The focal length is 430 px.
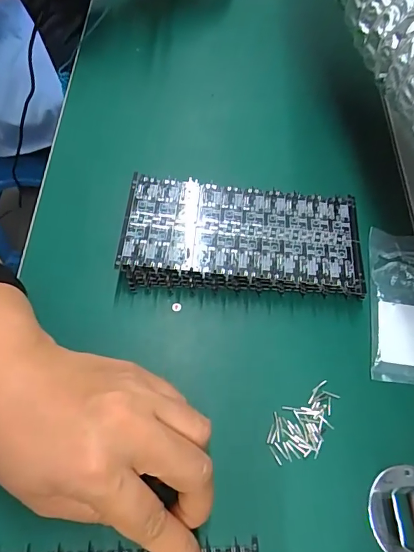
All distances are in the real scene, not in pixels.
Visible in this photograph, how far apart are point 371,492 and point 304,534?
1.85 inches

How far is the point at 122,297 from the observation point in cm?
30.4

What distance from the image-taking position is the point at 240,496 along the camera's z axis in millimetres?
248

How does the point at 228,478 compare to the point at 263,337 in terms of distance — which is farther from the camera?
the point at 263,337

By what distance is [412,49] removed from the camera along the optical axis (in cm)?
26.7

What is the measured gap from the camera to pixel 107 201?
647 millimetres

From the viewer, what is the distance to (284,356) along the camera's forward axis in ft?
0.937

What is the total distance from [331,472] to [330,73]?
1.388 ft

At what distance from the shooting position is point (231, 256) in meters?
0.293

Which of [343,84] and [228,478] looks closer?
[228,478]

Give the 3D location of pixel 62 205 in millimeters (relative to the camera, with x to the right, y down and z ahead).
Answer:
(-216, -106, 640)

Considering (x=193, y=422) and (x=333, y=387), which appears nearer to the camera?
(x=193, y=422)

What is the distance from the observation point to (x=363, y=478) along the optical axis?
0.254 metres

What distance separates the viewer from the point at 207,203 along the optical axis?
312 millimetres

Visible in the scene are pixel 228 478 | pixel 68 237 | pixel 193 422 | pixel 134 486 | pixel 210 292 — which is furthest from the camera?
pixel 68 237

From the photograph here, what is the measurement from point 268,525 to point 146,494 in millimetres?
80

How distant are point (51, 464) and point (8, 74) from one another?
0.563 metres

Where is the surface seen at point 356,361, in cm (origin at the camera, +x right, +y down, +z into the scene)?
(10.0, 5.7, 28.5)

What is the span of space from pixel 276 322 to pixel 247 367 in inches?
1.62

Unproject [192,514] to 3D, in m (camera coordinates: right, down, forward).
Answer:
(-0.008, 0.122, 0.217)

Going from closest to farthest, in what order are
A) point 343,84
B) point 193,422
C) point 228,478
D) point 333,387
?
point 193,422 → point 228,478 → point 333,387 → point 343,84

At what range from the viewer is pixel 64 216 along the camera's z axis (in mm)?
658

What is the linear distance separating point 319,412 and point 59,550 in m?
0.166
